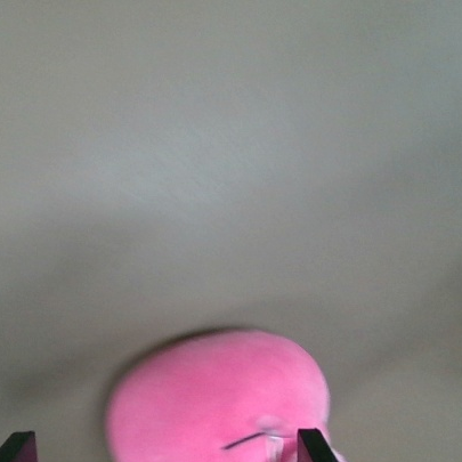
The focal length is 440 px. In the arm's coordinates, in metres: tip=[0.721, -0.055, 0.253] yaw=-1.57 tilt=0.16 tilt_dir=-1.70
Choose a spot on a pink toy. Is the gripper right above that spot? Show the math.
Pink toy: at (217, 421)
Where the gripper would land: (139, 303)
Offset right in the picture ~ 0.046 m
Offset up in the picture ~ -0.058 m
Picture right, in the arm's axes = (cos(yaw), sin(yaw)) = (cos(-1.57), sin(-1.57)) = (0.001, -1.000)
Picture up, in the arm's axes = (-sin(yaw), cos(yaw)) = (1.000, 0.001)
Move = offset right * picture right + offset up * picture up = 0.046 * (0.001, -1.000) + (-0.058) * (1.000, 0.001) = (-0.058, -0.046) m
New position = tip + move = (0.721, -0.055) + (-0.058, -0.046) = (0.663, -0.101) m
Distance to move = sqrt((-0.058)**2 + (-0.046)**2) = 0.074 m
Lined up (within 0.02 m)? 0.074 >= 0.02, so no
